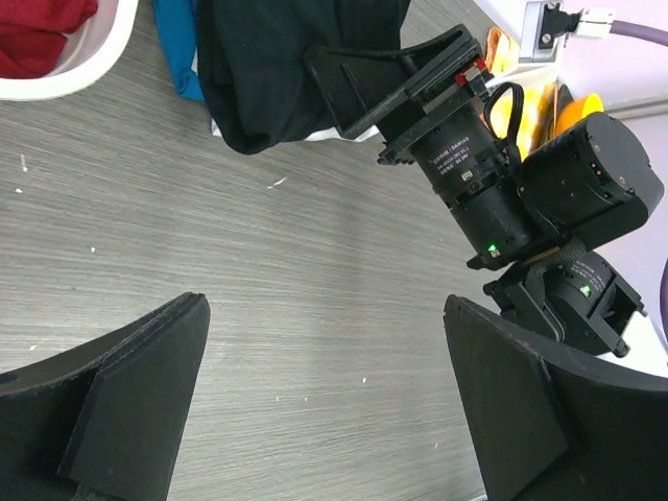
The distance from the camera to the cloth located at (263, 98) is 28.9 centimeters.
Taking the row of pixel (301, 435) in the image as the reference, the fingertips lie above it.
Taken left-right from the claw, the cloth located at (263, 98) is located 4.6 centimeters to the left.
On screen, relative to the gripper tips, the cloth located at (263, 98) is higher.
